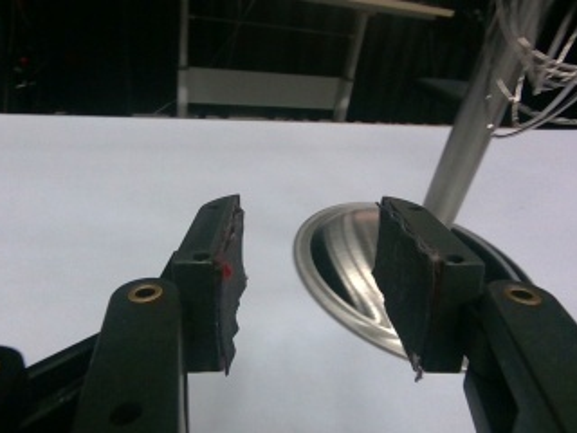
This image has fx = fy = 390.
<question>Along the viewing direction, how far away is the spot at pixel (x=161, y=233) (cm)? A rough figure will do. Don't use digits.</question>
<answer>Twenty-three centimetres</answer>
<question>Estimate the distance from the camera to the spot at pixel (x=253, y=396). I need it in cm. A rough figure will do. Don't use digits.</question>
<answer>Fifteen centimetres</answer>
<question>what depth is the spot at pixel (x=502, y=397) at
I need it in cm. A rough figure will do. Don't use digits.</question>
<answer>Six centimetres</answer>
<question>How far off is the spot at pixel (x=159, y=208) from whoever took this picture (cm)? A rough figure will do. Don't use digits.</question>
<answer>Twenty-six centimetres</answer>
